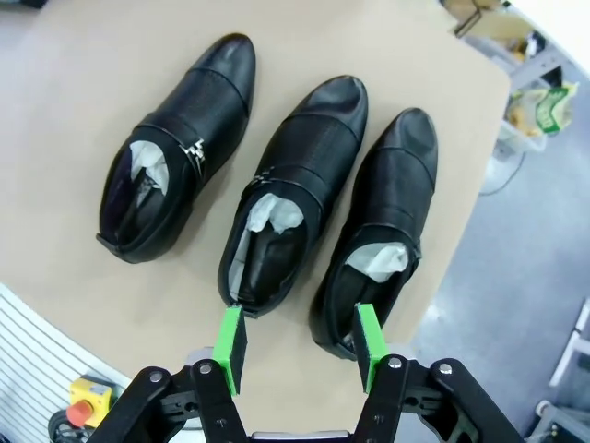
Query: Ranking the table located at (244, 198) and the spot at pixel (359, 66) by distance from the camera, which comes out farther?
Result: The spot at pixel (359, 66).
Query: Tell me whether the spot at pixel (528, 115) is closer to the camera than the spot at pixel (140, 317). Yes or no?
Result: No.
Query: Can you tell if the spot at pixel (501, 252) is closer to the camera than the spot at pixel (33, 104)? Yes or no?
Result: No.
Query: What's the as-the-crow-flies distance from the table located at (244, 198) to the spot at pixel (80, 60)? Use centimetres.
Result: 33.6 cm.
Query: What's the depth to the spot at pixel (80, 60)? Use centimetres.
Result: 35.8 cm.
